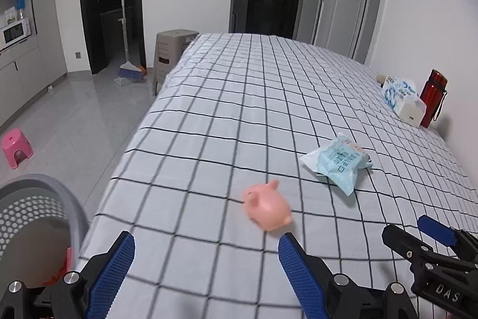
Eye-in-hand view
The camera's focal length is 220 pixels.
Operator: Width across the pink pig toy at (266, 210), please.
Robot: 0.037 m
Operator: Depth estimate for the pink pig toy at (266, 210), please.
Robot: 0.174 m
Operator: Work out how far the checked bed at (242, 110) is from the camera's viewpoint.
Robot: 0.323 m
